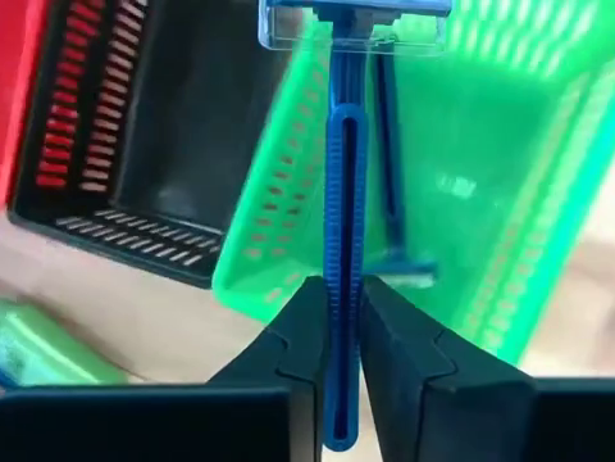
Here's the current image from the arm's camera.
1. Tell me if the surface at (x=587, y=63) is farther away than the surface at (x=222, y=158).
Nope.
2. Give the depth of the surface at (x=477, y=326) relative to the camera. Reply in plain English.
The depth of the surface at (x=477, y=326) is 7.0 inches.
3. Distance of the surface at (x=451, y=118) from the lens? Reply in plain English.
The surface at (x=451, y=118) appears at a camera distance of 7.4 inches.
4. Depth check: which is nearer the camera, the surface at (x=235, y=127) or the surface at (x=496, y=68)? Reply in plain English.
Out of the surface at (x=235, y=127) and the surface at (x=496, y=68), closest to the camera is the surface at (x=496, y=68).
